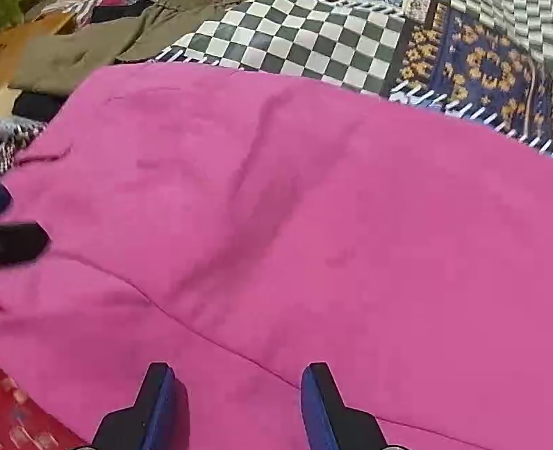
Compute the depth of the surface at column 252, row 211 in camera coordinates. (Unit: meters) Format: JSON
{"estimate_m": 0.16}
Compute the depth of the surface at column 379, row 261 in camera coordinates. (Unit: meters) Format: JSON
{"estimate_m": 0.15}
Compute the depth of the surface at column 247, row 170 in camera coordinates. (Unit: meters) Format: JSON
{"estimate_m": 0.17}
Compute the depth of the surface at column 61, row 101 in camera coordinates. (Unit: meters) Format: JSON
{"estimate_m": 0.43}
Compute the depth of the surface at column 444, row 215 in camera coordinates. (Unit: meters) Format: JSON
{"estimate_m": 0.17}
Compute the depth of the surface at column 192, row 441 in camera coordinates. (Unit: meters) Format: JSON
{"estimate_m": 0.10}
